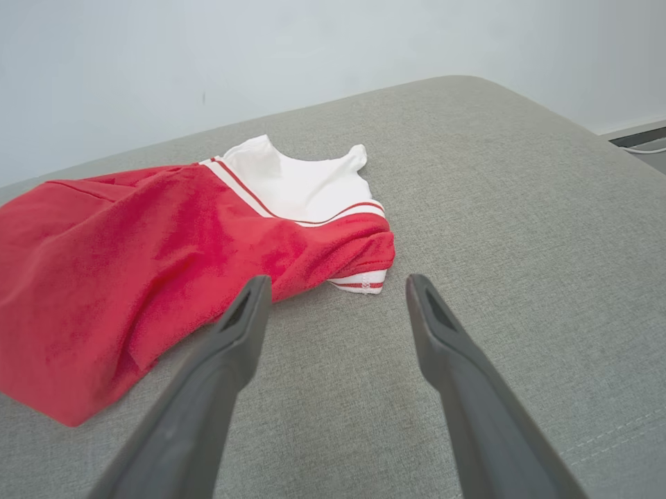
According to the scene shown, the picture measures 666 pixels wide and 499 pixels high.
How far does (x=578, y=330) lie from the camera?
0.633 feet

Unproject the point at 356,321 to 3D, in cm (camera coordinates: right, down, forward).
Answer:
(1.4, 4.5, 21.0)

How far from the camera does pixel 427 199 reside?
0.27 metres

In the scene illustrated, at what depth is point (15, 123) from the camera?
526 mm

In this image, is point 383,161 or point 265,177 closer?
point 265,177

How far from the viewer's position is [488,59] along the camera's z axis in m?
0.61

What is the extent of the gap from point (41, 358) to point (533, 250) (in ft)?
0.98

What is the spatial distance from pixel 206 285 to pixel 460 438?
0.555ft

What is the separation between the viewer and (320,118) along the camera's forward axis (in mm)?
403

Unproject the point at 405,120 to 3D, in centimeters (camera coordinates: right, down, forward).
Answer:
(7.9, -14.2, 36.9)

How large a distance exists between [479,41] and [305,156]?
1.572 ft

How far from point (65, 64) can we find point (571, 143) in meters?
0.67

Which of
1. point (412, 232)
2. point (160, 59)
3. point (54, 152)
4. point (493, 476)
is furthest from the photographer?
point (54, 152)

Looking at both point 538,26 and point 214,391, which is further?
point 538,26

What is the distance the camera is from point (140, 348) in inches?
7.47

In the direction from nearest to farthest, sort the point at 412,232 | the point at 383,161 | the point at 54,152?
the point at 412,232 → the point at 383,161 → the point at 54,152

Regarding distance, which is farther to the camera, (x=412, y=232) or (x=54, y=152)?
(x=54, y=152)

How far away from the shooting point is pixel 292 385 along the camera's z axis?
192 mm

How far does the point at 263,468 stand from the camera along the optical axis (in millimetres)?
172

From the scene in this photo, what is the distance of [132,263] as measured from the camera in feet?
0.66

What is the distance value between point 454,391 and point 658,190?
315 mm

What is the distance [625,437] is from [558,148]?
249mm

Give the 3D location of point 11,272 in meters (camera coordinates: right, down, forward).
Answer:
(-0.185, 0.013, 0.196)
